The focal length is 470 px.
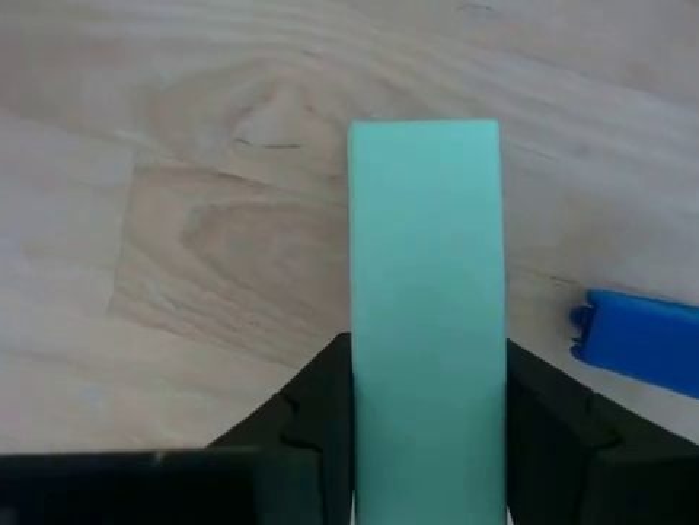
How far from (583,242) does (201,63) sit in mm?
112

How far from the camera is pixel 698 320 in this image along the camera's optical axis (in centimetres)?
10.5

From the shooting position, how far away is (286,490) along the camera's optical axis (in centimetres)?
4.9

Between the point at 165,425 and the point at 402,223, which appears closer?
the point at 402,223

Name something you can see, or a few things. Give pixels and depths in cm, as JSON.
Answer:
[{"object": "blue staple remover", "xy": [674, 346], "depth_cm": 10.7}, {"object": "mint stapler", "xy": [427, 277], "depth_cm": 9.1}]

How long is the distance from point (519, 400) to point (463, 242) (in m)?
0.031

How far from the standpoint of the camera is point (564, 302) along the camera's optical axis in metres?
0.126

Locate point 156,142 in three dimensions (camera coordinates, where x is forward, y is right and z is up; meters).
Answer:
(0.134, -0.053, 0.033)

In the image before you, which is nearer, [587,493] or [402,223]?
[587,493]

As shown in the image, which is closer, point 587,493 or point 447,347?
point 587,493

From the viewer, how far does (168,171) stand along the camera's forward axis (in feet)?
0.442

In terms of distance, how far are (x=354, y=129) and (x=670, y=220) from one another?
0.284 feet

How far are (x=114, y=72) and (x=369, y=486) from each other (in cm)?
12.4

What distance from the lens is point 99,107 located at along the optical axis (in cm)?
13.4

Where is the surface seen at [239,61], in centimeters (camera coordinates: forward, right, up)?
(12.6, -2.9, 5.3)

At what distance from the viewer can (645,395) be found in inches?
5.02

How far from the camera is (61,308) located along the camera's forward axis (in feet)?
0.486

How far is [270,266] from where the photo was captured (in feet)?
0.446
